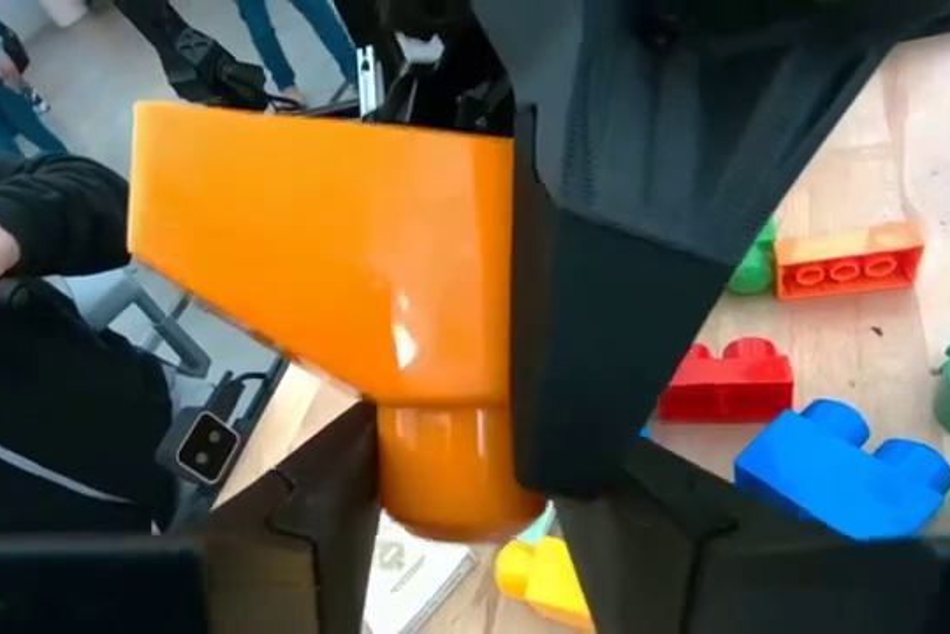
Starting from the middle of the photo, should the arm slide right or left to avoid the blue block at column 871, row 493?
Answer:
Left.
If the orange wedge-shaped block at column 324, row 222 tows the blue block at column 871, row 493 behind it, which way is the pair heading in the image, right or left?
Answer:
Left.
Suppose someone insists the blue block at column 871, row 493 is not farther from the camera than the orange wedge-shaped block at column 324, row 222. Are they wrong or right?
Answer:
Wrong.
If the items were listed from top to bottom as they appear in the image, would the blue block at column 871, row 493 come before the orange wedge-shaped block at column 324, row 222?
Answer:
No.
